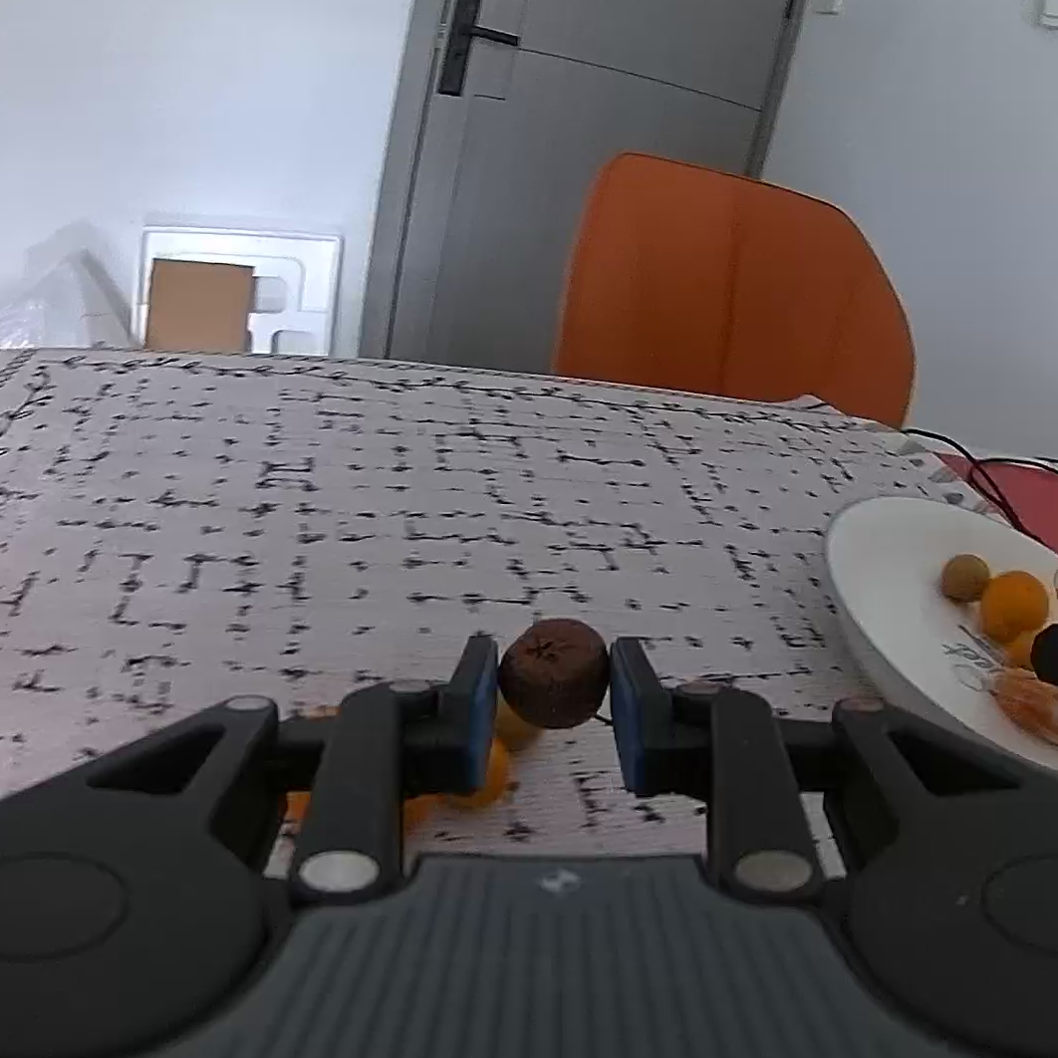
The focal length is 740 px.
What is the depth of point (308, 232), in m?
1.51
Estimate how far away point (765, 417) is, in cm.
53.5
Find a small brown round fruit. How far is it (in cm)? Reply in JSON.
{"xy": [965, 576], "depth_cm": 34.3}
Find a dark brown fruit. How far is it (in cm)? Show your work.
Pixel: (556, 665)
Endpoints: (553, 619), (553, 728)
Span in pixels = 728 - 619 = 109 px
Actual span ~ 2.1 cm
Distance = focal length * actual span / span in pixels = 740 * 2.1 / 109 = 14.3 cm
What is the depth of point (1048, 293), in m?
0.90
